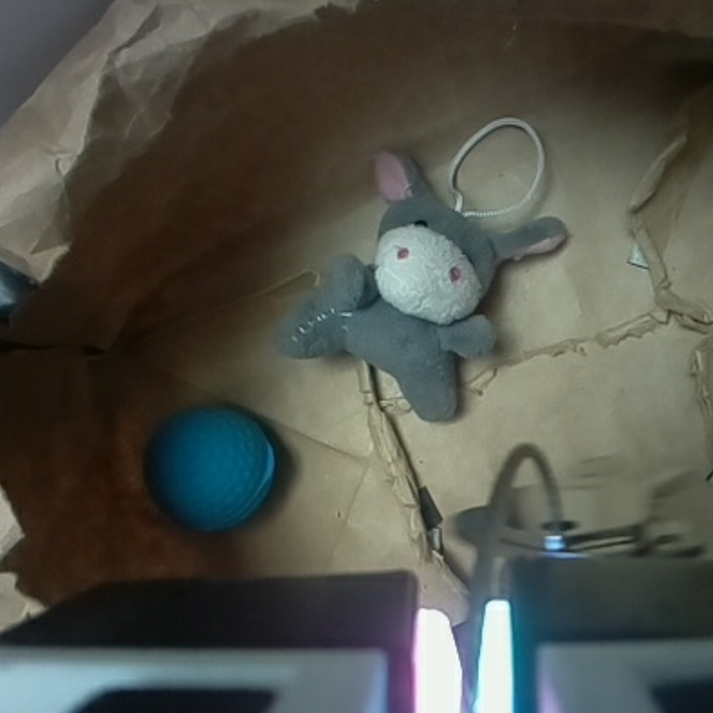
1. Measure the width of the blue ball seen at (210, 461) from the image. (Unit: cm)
Close to 4.0 cm.
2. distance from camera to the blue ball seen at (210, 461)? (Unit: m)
0.187 m or so.
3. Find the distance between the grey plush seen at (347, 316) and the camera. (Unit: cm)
Roughly 18.0 cm from the viewpoint.
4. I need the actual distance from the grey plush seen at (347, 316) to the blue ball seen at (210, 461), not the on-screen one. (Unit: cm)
6.3 cm or so.
